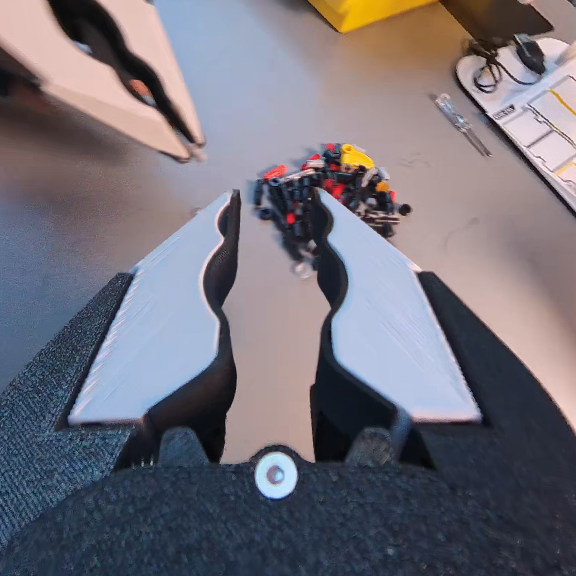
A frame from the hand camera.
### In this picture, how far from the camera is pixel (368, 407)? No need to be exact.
Somewhere near 3 in.

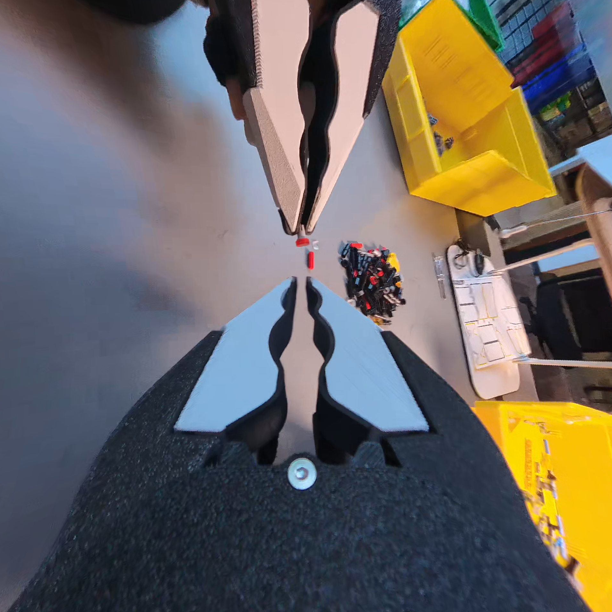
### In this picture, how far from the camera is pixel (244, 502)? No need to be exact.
Somewhere near 2 in.

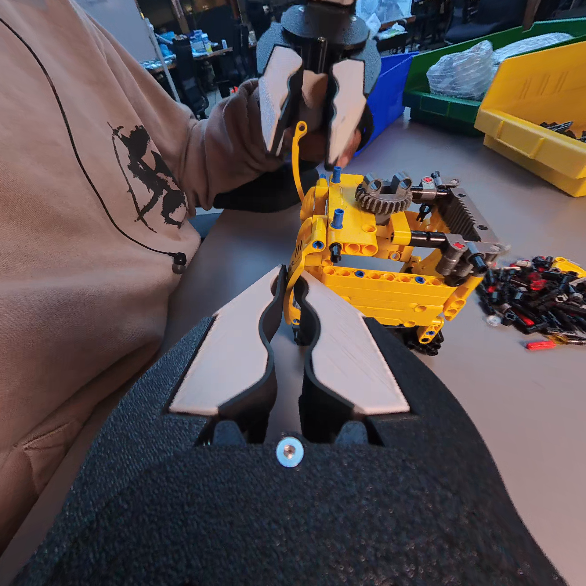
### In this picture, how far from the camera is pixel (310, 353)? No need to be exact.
Somewhere near 3 in.

